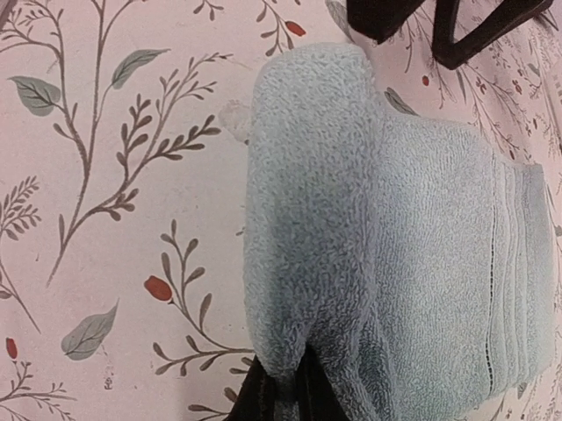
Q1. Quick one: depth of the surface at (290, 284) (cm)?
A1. Roughly 7.7 centimetres.

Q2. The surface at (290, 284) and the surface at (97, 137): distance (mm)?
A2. 88 millimetres

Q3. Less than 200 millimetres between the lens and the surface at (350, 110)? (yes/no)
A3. Yes.

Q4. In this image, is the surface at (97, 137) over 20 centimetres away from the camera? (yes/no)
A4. No.

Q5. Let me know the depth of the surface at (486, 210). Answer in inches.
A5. 5.9 inches.

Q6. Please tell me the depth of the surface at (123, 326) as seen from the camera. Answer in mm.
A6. Around 91 millimetres.

